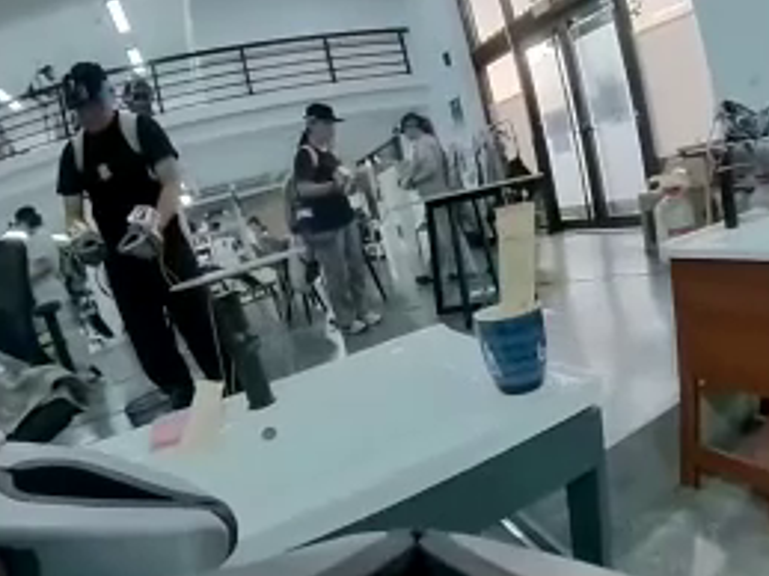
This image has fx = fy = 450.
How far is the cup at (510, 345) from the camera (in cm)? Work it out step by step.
True size ≈ 9.3 cm
Edges: (510, 310), (510, 393)
Size in pixels = 393 - 310 = 83 px
Distance from the camera = focal length * true size / size in pixels = 450 * 9.3 / 83 = 50.4 cm
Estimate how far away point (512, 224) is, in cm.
51.6
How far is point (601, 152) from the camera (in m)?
4.535
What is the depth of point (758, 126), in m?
2.318
